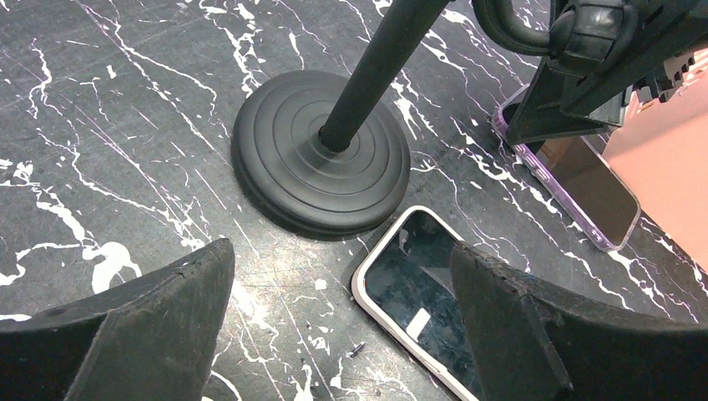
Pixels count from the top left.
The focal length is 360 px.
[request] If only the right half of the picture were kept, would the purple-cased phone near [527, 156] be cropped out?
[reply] no
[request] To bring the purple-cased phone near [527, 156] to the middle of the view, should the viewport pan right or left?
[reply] right
